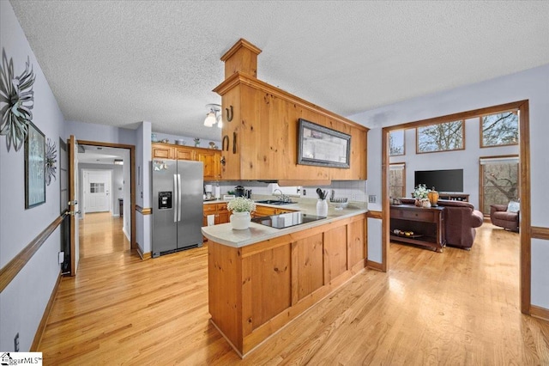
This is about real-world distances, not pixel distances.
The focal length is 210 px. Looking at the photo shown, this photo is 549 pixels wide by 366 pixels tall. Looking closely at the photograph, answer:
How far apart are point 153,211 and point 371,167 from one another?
148 inches

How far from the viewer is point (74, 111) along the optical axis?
3166 millimetres

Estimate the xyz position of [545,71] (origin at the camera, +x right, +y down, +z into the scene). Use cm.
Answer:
(256, -105, 202)

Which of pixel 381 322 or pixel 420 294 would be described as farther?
pixel 420 294

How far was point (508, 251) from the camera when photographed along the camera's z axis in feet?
12.7

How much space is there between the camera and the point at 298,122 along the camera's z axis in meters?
2.20

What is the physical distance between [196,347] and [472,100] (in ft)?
12.2

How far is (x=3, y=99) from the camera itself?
1161mm

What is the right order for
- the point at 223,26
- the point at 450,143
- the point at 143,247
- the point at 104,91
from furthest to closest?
the point at 450,143, the point at 143,247, the point at 104,91, the point at 223,26

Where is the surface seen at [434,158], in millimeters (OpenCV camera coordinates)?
(5631, -861, 7547)

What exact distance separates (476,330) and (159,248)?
4.32 m

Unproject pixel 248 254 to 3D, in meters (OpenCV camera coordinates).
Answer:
(-0.21, 0.57, 1.69)

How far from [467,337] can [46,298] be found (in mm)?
3891

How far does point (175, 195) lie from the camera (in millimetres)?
4020

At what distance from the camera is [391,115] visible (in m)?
3.09

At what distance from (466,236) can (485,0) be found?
4.09 metres

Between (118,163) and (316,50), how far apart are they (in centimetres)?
973

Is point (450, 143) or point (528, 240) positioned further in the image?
point (450, 143)

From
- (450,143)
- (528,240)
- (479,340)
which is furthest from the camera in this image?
(450,143)

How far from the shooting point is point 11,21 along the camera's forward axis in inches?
51.5

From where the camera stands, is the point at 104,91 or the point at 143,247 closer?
the point at 104,91

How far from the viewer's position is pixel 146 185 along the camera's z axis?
3869 millimetres

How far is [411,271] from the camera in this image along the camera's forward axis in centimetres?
312
